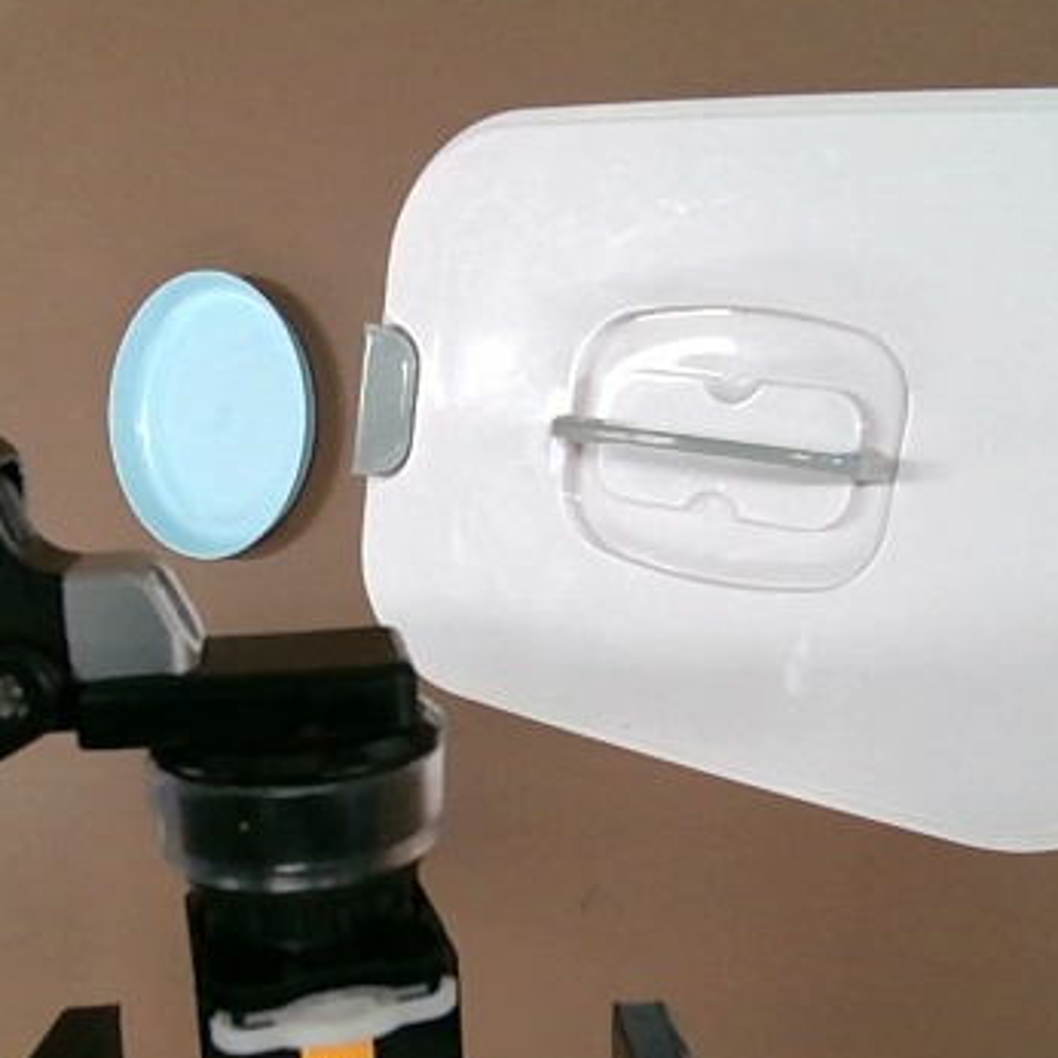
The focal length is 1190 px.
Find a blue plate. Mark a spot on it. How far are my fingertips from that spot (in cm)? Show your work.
Where the fingertips would meet: pixel (363, 1050), depth ~ 16.4 cm
Blue plate: pixel (212, 383), depth ~ 76.8 cm
Forward = object depth - fingertip depth = 76.8 - 16.4 = 60.4 cm
Right of the fingertips ~ -13.8 cm
Down from the fingertips ~ -21.3 cm
Distance = sqrt(forward**2 + right**2 + down**2) = sqrt(60.4**2 + (-13.8)**2 + (-21.3)**2) = 65.5 cm
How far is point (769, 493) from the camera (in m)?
0.415
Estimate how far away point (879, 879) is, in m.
0.560
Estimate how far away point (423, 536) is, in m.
0.502
